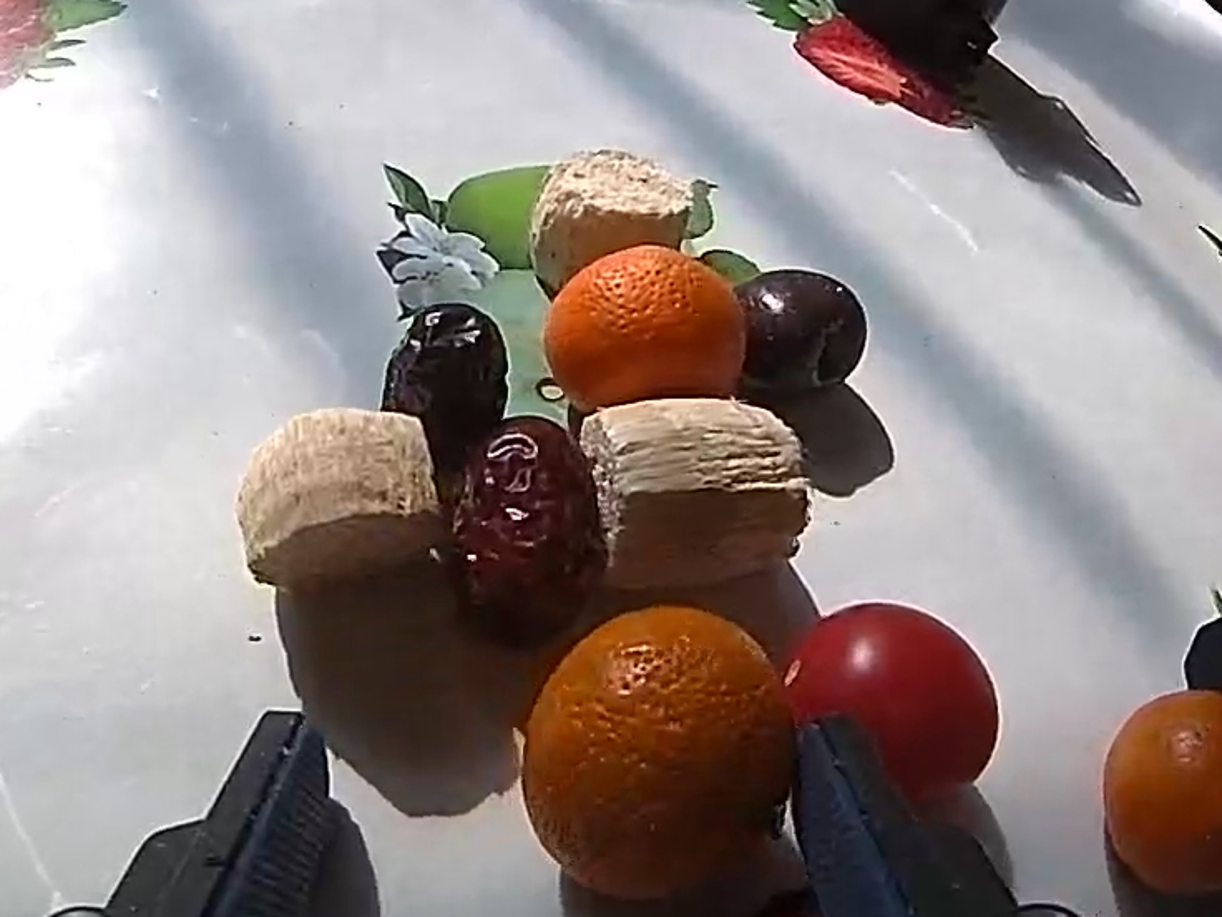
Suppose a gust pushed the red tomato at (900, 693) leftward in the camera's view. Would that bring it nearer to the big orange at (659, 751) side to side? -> yes
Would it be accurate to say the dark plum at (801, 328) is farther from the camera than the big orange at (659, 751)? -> yes
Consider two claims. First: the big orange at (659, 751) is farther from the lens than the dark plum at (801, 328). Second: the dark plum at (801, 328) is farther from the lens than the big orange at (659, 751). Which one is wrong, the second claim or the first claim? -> the first claim
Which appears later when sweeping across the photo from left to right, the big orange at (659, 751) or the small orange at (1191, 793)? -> the small orange
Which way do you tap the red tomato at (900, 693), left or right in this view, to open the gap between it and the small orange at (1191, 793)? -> left
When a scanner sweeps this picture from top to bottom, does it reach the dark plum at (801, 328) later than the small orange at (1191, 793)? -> no
